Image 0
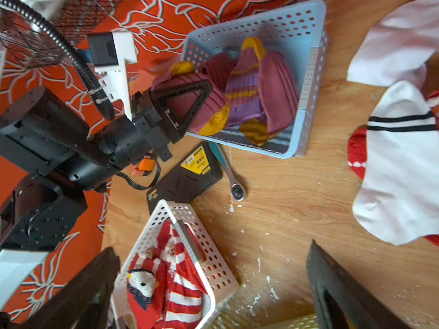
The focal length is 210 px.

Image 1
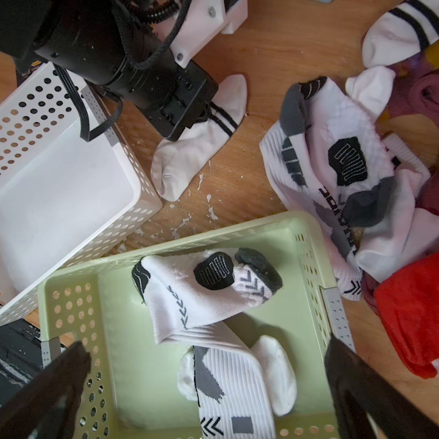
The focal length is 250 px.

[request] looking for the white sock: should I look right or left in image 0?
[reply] right
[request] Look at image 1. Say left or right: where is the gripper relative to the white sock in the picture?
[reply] left
